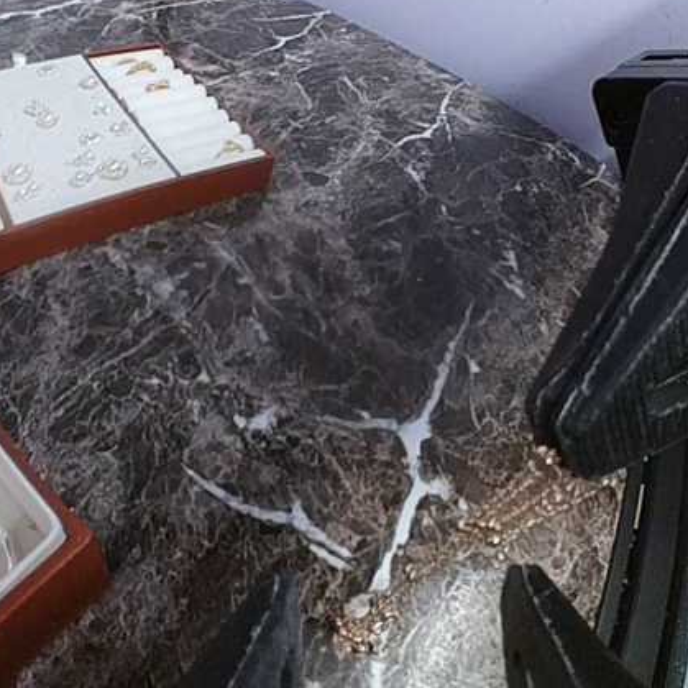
claw tip to the cream-lined brown-edged tray seen at (x=12, y=166) distance = 26.2 cm
